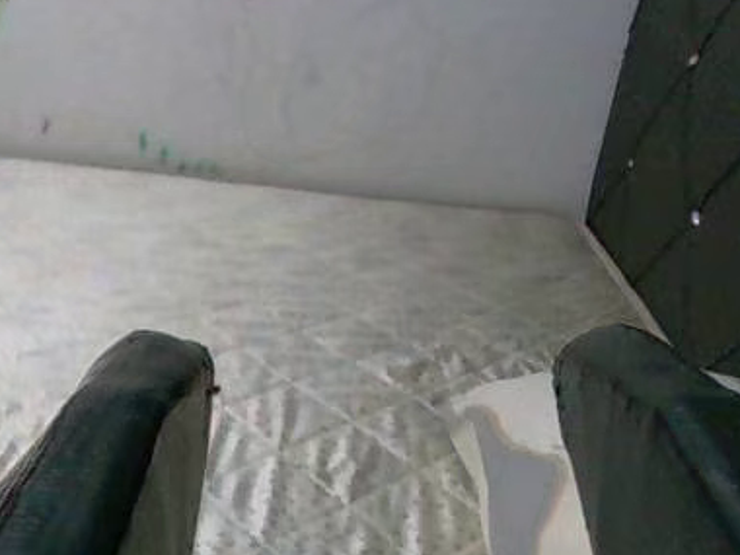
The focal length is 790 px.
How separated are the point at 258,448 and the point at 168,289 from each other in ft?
1.160

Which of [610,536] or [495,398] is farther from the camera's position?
[495,398]

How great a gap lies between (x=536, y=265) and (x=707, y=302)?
12.42 inches

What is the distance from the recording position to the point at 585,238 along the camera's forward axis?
137.4 centimetres

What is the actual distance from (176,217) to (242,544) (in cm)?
72.9

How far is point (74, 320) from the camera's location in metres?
0.938

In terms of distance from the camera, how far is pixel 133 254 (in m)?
1.128

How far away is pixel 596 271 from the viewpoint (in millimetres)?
1251

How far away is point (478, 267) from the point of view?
122.0cm

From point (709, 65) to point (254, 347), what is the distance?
0.682 metres

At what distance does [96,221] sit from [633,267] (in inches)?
32.56

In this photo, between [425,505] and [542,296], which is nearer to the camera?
[425,505]

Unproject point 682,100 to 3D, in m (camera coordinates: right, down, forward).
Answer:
(0.426, -0.241, 1.119)

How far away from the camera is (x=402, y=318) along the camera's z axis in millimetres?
1041

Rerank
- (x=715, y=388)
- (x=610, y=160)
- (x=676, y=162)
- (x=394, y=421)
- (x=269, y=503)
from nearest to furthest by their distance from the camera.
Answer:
(x=715, y=388) < (x=269, y=503) < (x=394, y=421) < (x=676, y=162) < (x=610, y=160)

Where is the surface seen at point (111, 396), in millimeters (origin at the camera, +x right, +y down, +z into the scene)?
(-25, 12, 76)

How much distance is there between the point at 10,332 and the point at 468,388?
0.534 m

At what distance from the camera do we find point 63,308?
37.95 inches

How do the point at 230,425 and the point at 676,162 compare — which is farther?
the point at 676,162

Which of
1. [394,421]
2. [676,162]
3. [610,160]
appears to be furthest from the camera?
[610,160]

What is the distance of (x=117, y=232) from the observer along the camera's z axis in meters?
1.195

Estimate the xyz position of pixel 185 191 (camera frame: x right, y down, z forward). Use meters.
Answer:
(-0.325, -0.149, 1.385)

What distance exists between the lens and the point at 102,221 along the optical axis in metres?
1.228
